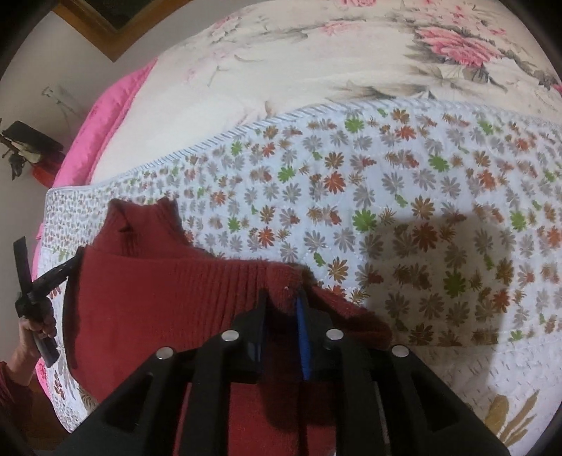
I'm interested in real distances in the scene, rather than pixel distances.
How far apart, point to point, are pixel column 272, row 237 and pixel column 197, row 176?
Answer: Approx. 11.6 cm.
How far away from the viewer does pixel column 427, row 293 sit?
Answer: Approx. 8.8 cm.
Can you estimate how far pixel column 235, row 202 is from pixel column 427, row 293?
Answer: Approx. 14.7 cm.
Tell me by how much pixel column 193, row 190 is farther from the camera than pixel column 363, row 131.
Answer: Approx. 8.1 cm.
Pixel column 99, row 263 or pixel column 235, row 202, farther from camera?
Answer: Pixel column 99, row 263.
